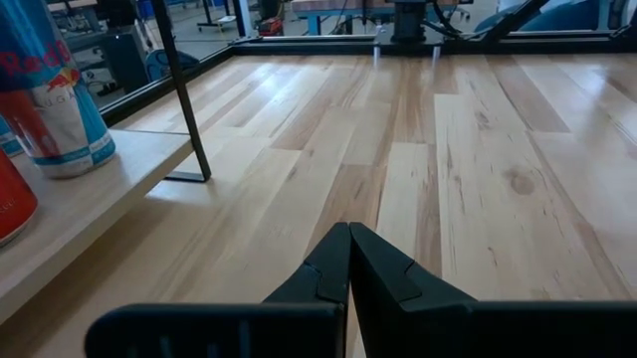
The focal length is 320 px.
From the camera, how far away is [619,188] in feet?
0.824

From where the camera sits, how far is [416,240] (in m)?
0.224

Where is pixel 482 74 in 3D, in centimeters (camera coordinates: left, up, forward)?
(-24.8, 16.6, 49.2)

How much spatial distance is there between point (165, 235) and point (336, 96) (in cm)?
30.1

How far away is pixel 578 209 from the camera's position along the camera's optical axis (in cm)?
23.6

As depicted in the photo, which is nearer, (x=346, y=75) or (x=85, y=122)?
(x=85, y=122)

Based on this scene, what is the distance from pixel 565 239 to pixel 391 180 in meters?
0.130

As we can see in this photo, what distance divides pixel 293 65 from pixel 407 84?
23.7 centimetres

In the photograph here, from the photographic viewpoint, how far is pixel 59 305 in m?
0.199

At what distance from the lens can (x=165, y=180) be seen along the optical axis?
31.0 centimetres

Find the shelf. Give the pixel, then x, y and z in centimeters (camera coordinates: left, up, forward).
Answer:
(90,199), at (15.4, -1.2, 21.4)

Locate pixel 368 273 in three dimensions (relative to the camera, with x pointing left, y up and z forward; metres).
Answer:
(-0.012, -0.022, 0.077)

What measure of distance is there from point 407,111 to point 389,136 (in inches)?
2.69

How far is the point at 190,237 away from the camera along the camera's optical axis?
0.243 m

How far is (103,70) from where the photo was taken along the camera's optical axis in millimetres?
3502

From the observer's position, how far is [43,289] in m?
0.209

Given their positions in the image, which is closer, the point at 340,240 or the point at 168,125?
the point at 340,240

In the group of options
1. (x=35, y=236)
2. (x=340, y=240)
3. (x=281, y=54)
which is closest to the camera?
(x=340, y=240)
